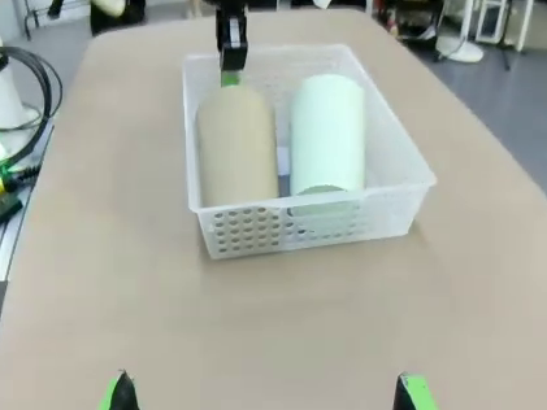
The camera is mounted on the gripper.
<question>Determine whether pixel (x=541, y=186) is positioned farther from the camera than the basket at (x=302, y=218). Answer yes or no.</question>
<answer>yes</answer>
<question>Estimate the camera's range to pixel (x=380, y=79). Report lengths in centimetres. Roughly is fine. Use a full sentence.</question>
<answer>The range from the camera to pixel (x=380, y=79) is 71 cm.</answer>
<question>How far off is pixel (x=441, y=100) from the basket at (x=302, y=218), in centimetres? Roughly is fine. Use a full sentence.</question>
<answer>A string stretched from the basket at (x=302, y=218) to pixel (x=441, y=100) would measure 39 cm.</answer>
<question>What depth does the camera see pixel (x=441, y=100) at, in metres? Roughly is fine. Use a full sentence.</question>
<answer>The camera sees pixel (x=441, y=100) at a depth of 0.66 m.</answer>
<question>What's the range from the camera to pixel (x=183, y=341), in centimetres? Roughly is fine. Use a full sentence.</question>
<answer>Measured from the camera, pixel (x=183, y=341) is 36 cm away.</answer>
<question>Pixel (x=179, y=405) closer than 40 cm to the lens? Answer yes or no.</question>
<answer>yes</answer>
